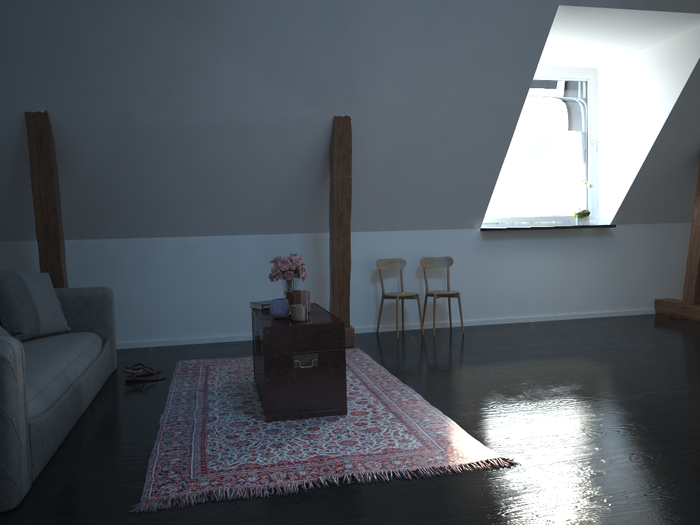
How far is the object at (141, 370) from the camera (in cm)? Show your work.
Opposite edges: (125, 373), (160, 370)
Physical size ≈ 23.9 cm
Size in pixels = √((160 - 125)² + (373 - 370)²) = 35 px
Focal length ≈ 610 px
Distance = focal length · physical size / size in pixels = 610 · 23.9 / 35 = 416.5 cm
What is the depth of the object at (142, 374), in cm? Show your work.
Opposite edges: (124, 378), (166, 376)
Physical size ≈ 27.8 cm
Size in pixels = √((166 - 124)² + (378 - 376)²) = 42 px
Distance = focal length · physical size / size in pixels = 610 · 27.8 / 42 = 403.8 cm
